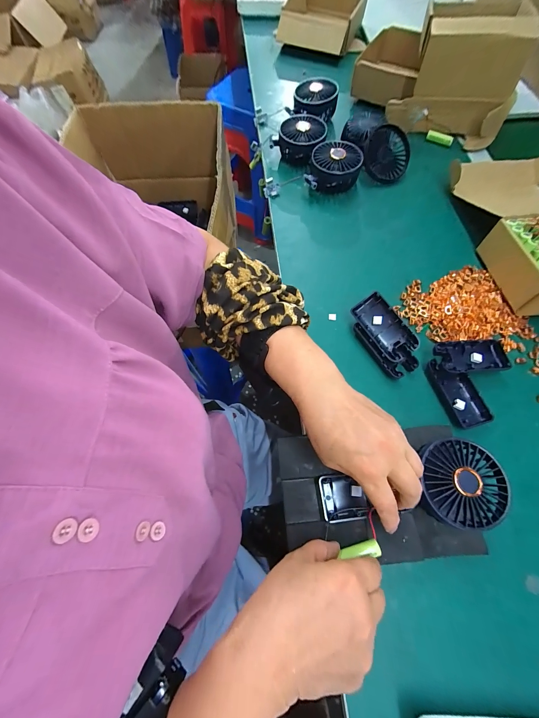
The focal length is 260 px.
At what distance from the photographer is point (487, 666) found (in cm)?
22.9

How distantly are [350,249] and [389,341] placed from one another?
0.180 meters

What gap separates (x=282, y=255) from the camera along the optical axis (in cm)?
45.8

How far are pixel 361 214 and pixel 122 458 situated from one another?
0.501 metres

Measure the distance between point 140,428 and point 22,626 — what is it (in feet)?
0.354

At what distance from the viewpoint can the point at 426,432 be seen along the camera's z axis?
32.3cm

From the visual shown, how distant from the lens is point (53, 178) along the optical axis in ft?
0.529

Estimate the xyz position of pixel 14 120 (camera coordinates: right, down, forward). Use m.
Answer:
(-0.129, -0.119, 0.144)

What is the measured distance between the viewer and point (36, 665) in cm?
11.5

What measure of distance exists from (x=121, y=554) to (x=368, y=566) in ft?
0.581

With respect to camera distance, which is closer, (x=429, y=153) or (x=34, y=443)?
(x=34, y=443)

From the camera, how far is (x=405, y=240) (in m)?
0.454

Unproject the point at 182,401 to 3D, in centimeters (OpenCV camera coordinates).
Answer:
(-7.4, 3.8, 22.1)

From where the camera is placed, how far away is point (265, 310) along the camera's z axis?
259 millimetres

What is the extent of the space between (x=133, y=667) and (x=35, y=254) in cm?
25.7

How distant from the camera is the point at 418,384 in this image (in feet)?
1.156

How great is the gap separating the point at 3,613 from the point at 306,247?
1.642 feet

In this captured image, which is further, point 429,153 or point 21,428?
point 429,153

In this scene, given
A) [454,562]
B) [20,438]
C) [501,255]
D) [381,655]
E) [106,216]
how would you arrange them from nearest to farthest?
[20,438], [106,216], [381,655], [454,562], [501,255]

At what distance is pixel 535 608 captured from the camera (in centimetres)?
24.8

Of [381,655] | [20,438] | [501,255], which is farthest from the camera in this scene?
[501,255]

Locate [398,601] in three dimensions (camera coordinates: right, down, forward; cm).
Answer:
(13.3, 25.4, 25.4)
